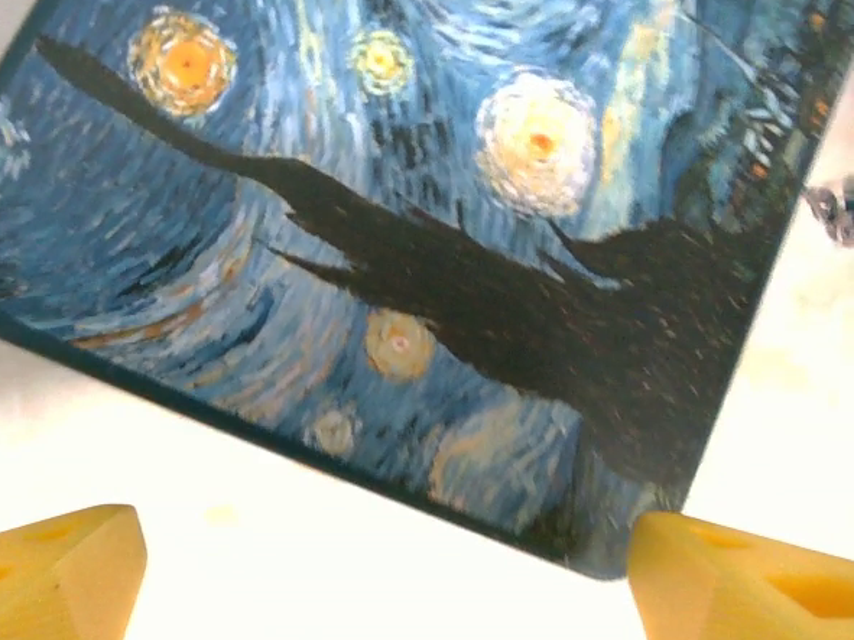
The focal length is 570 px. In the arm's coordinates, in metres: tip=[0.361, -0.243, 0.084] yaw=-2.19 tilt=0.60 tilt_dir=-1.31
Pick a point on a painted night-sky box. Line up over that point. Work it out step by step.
Painted night-sky box: pixel (444, 230)
Spot straight below the gripper: (288, 452)
Error right in the image ≈ 0.005 m
Error up in the image ≈ 0.049 m
Image right, in the arm's axes = (cos(yaw), sin(yaw)) = (cos(-2.19), sin(-2.19)) = (-0.580, -0.814)
Image up, in the arm's axes = (-sin(yaw), cos(yaw)) = (0.814, -0.580)
Move = error right · image right + error up · image up = 0.005 · (-0.580, -0.814) + 0.049 · (0.814, -0.580) = (0.037, -0.032) m
Target = tip + move = (0.361, -0.243) + (0.037, -0.032) = (0.398, -0.275) m
Length of the move = √(0.037² + (-0.032)²) = 0.049 m
Lined up before the move (within 0.02 m)? 0.049 ≥ 0.02, so no
